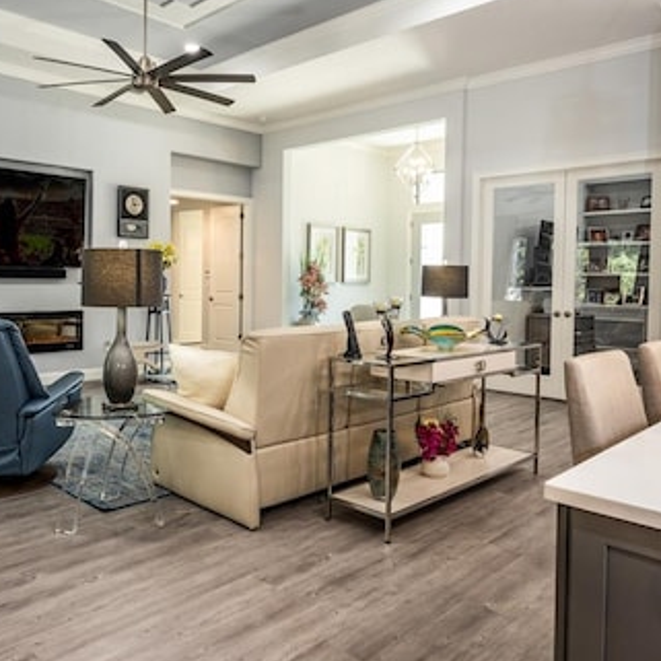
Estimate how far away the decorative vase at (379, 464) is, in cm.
295.5
